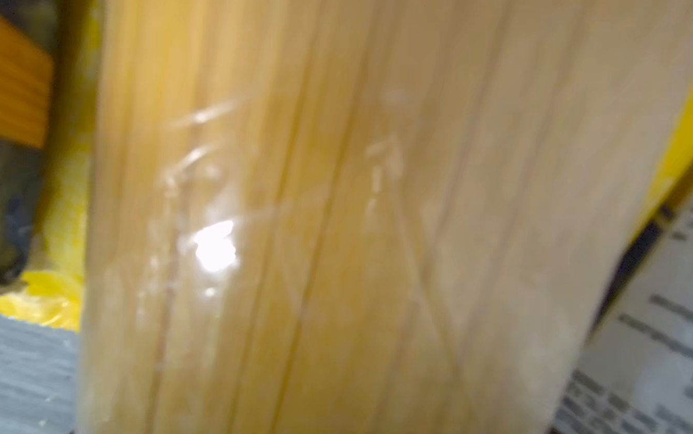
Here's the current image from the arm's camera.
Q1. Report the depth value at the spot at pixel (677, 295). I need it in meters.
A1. 0.080

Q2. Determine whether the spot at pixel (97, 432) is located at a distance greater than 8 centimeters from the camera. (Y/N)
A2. N.

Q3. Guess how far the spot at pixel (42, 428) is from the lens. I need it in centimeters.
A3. 8.7

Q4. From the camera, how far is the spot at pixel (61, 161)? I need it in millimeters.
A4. 54

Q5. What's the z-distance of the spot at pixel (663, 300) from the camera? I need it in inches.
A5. 3.2

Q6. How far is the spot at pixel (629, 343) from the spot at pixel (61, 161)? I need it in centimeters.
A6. 11.4

